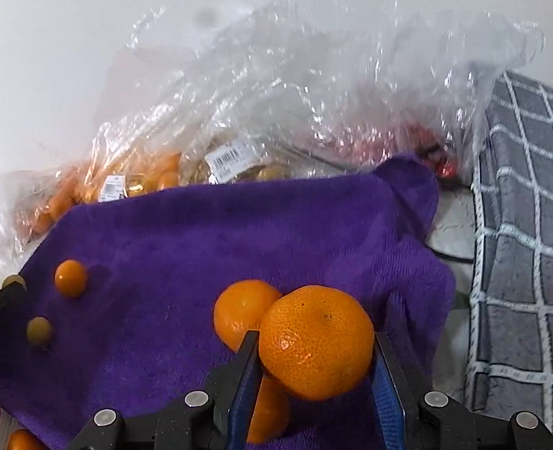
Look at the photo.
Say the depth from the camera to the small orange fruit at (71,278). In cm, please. 21.7 cm.
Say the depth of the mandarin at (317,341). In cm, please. 9.8 cm.
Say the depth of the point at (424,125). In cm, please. 20.8 cm.
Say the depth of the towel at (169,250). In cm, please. 24.5 cm.
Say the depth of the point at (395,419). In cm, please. 6.8 cm.
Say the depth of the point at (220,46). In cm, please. 30.7 cm.
